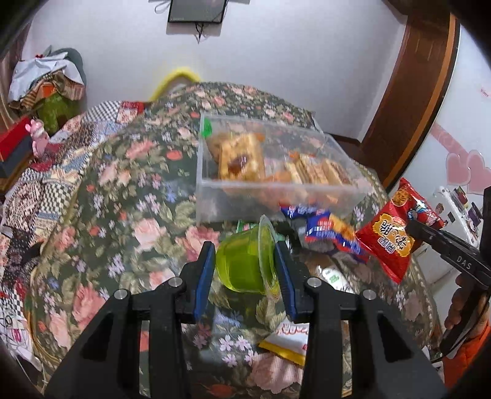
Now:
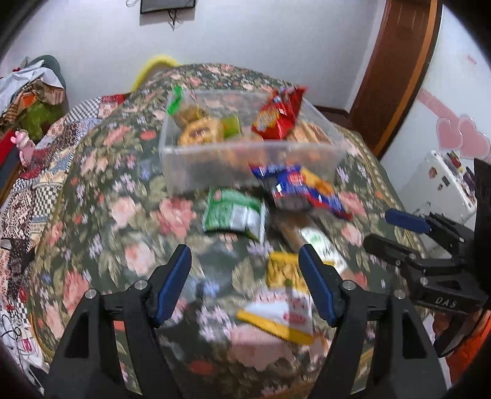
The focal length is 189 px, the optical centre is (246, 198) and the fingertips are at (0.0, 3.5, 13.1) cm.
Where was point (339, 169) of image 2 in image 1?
[356, 208]
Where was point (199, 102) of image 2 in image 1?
[228, 131]
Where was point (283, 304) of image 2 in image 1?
[303, 336]
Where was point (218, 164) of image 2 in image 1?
[249, 199]
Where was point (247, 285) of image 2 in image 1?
[269, 318]
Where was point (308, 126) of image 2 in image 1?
[330, 164]
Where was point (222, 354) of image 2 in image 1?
[243, 379]
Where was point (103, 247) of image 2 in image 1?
[125, 268]
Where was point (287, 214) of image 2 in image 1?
[311, 254]
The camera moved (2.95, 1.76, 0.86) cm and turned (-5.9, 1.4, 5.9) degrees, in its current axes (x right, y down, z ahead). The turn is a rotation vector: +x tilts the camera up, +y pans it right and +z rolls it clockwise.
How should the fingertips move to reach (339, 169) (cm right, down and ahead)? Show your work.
Match in image 1: (356, 208)
Lens distortion: too large to triangulate
Depth by eye ≈ 30.6 cm
Right of the camera ≈ 16.7 cm
Down from the camera ≈ -5.1 cm
From the fingertips = (right, down, depth) - fingertips = (16.7, -5.1, 30.6) - (0.0, 3.5, 13.1) = (16.7, -8.6, 17.5) cm
Would the fingertips close on that exact spot? no
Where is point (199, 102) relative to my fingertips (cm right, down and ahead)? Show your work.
Match in image 1: (228, 131)
Lens distortion: too large to triangulate
Depth by eye ≈ 25.5 cm
Right of the camera ≈ -7.2 cm
Down from the camera ≈ -14.5 cm
From the fingertips = (right, down, depth) - fingertips = (-7.2, -14.5, 25.5) - (0.0, 3.5, 13.1) = (-7.2, -18.0, 12.4) cm
Would the fingertips close on that exact spot? no
